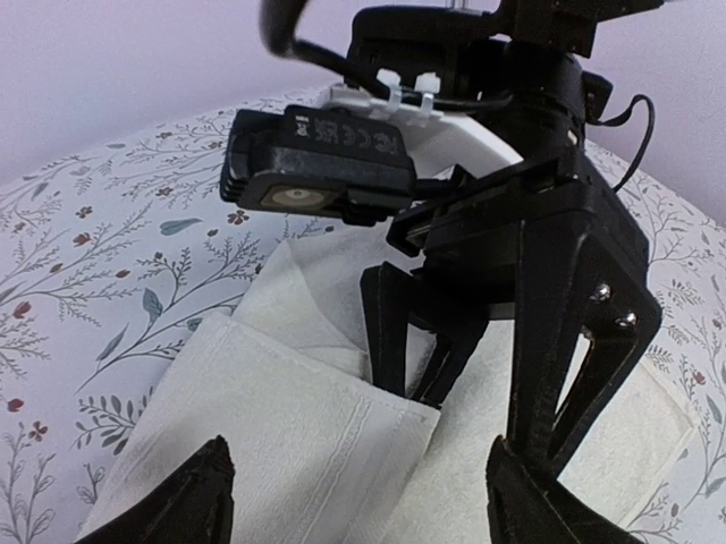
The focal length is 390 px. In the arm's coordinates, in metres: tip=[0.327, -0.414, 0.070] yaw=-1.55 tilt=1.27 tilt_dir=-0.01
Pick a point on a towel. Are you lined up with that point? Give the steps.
Towel: pixel (326, 448)
Going straight down, the gripper lands at: (347, 504)
Error right in the picture ≈ -0.010 m
Error up in the picture ≈ 0.022 m
Picture right, in the arm's axes = (cos(yaw), sin(yaw)) = (cos(-1.55), sin(-1.55)) = (0.021, -1.000)
Picture up, in the arm's axes = (-sin(yaw), cos(yaw)) = (1.000, 0.021)
Move = error right × picture right + error up × picture up = -0.010 × (0.021, -1.000) + 0.022 × (1.000, 0.021) = (0.022, 0.010) m
New position = tip + move = (0.327, -0.414) + (0.022, 0.010) = (0.349, -0.404) m
Length of the move = √(0.022² + 0.010²) = 0.024 m
Lined up (within 0.02 m)? 0.024 ≥ 0.02, so no
